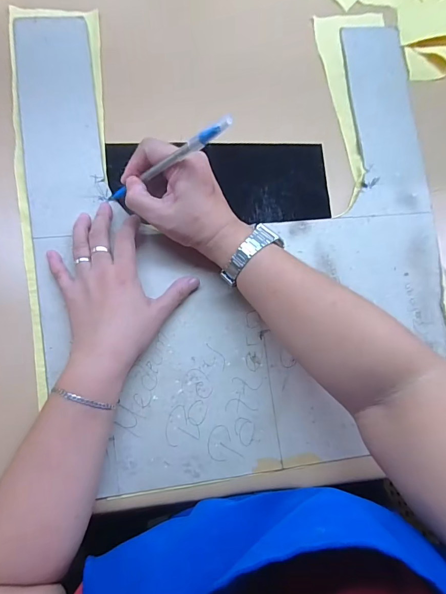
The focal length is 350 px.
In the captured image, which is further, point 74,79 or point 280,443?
point 74,79

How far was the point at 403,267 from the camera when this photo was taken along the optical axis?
432mm

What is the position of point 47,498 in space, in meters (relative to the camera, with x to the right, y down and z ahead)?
(-0.139, 0.159, 0.244)

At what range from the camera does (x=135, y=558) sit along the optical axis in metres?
0.21

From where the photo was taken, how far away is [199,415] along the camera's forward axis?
0.34 meters

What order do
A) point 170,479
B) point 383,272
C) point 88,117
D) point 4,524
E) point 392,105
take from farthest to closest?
point 392,105 > point 383,272 > point 88,117 > point 170,479 > point 4,524

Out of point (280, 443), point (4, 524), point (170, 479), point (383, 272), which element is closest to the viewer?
point (4, 524)

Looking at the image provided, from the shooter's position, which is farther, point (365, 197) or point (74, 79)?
point (365, 197)

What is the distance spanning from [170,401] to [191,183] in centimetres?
20.5

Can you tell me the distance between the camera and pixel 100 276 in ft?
1.07

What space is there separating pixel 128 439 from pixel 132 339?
0.10m

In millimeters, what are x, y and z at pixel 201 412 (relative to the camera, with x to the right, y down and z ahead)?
(-23, 119, 342)

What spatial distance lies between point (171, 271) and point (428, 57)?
1.342ft

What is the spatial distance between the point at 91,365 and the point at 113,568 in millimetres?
155

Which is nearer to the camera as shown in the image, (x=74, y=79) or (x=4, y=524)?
(x=4, y=524)

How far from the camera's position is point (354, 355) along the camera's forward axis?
0.913 ft

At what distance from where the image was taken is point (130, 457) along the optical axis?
31.4cm

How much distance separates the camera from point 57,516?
24.1 centimetres

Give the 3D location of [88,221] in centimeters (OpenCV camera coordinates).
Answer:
(-13.6, -7.2, 35.5)

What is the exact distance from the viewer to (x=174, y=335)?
0.36 m

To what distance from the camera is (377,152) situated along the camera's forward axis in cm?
45.5

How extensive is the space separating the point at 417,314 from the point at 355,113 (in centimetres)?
24.3

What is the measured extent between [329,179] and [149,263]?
231 millimetres
